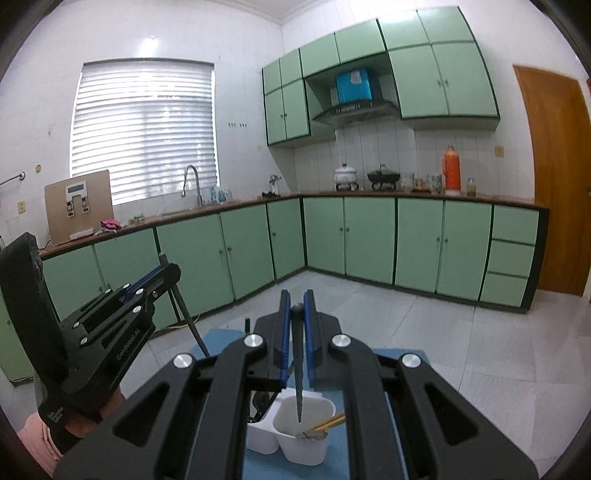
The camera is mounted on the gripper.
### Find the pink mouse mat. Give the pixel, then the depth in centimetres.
not in this picture

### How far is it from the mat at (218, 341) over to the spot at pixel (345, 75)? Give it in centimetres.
223

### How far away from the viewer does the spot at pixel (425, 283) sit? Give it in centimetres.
148

